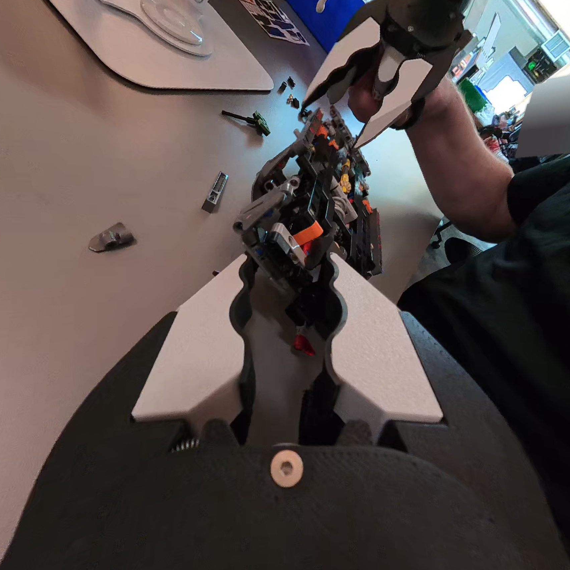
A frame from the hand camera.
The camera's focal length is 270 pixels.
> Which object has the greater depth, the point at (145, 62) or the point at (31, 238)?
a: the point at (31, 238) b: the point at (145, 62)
b
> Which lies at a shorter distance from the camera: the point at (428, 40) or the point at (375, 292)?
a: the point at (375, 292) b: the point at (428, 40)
a
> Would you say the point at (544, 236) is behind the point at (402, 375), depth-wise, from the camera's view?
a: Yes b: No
a
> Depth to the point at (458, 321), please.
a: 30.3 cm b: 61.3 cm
a
